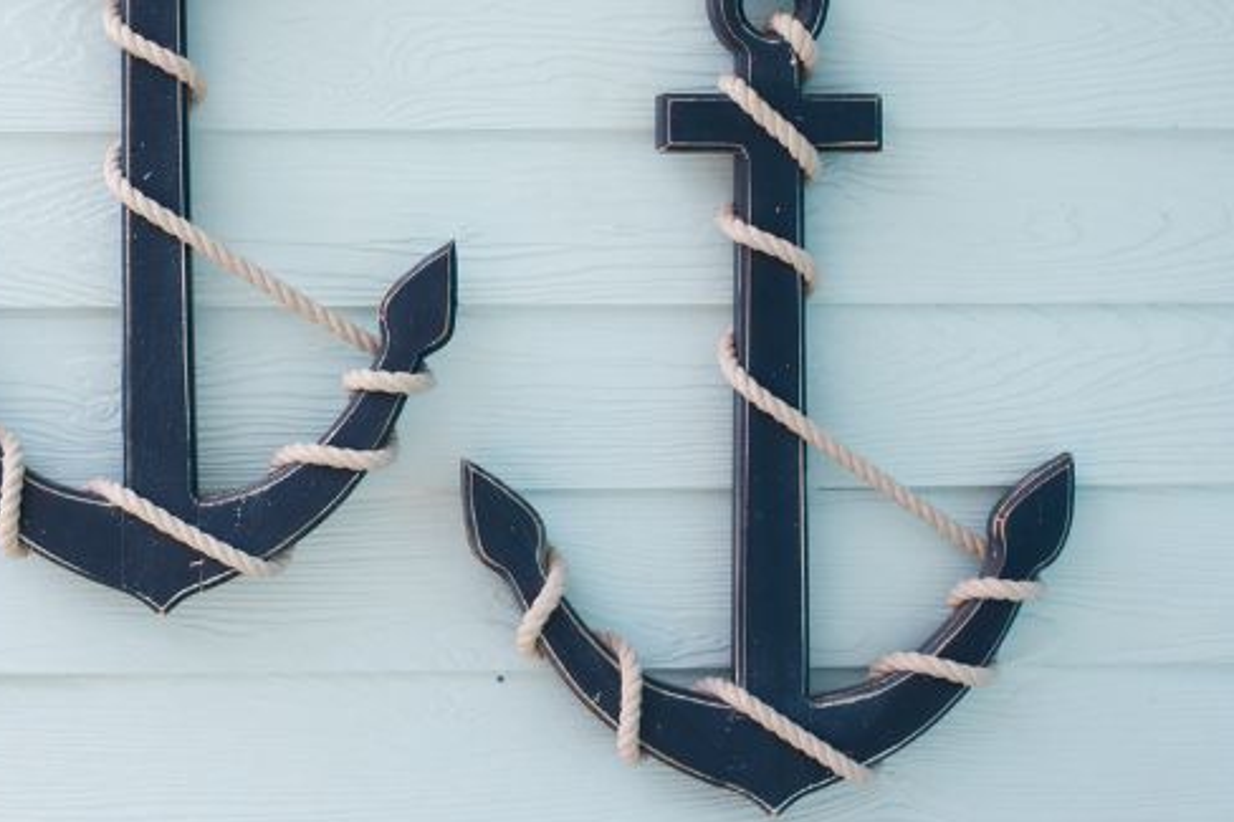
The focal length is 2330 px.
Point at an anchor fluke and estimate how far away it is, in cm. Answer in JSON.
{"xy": [504, 532], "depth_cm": 144.7}
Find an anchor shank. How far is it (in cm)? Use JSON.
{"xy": [769, 355], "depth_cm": 145.9}
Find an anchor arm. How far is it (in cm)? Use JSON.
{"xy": [355, 426], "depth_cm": 142.5}
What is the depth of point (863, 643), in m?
1.514
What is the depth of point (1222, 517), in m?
1.520
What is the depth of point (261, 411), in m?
1.491
